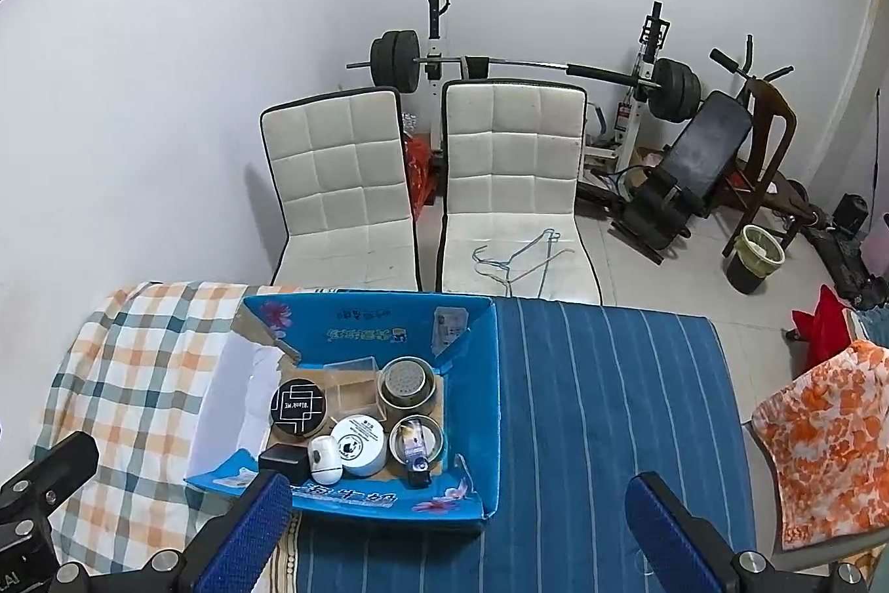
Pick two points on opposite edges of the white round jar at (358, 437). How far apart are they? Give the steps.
True size ~ 7.4 cm
Edge pixels: (351, 416), (372, 474)
Size in the image = sqrt((372 - 351)**2 + (474 - 416)**2) = 62 px
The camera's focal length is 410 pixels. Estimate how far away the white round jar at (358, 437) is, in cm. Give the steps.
Depth = focal length * true size / size in the image = 410 * 7.4 / 62 = 48.9 cm
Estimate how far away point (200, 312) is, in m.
0.606
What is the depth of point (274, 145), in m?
0.935
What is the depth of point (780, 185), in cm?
143.1
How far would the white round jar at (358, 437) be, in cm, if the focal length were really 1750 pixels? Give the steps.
Depth = focal length * true size / size in the image = 1750 * 7.4 / 62 = 208.9 cm
